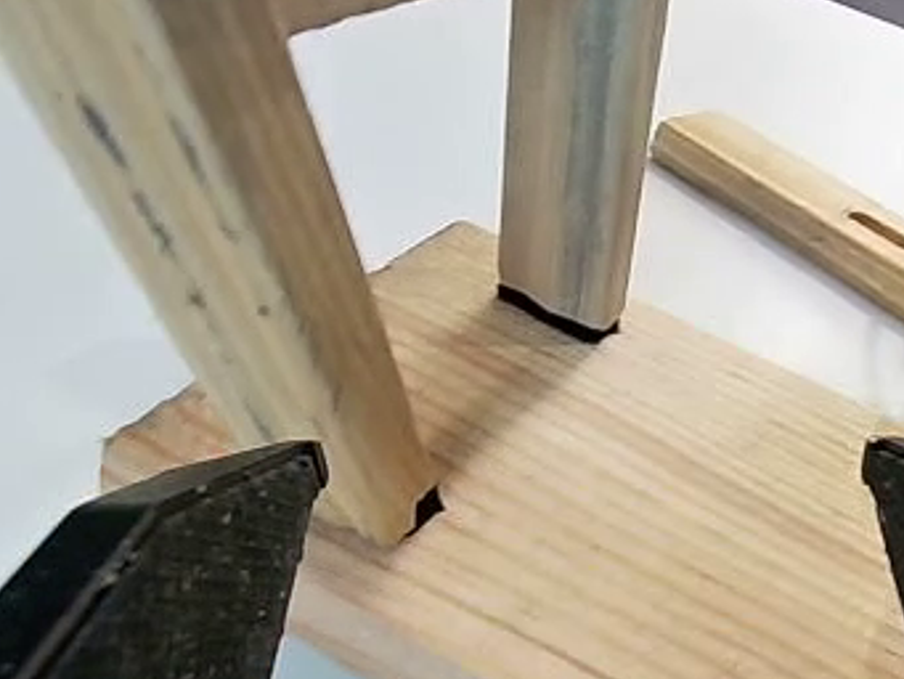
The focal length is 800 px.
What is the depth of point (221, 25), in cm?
9.8
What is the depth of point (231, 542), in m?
0.079
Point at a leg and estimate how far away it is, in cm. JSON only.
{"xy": [589, 14], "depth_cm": 19.1}
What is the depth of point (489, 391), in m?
0.214
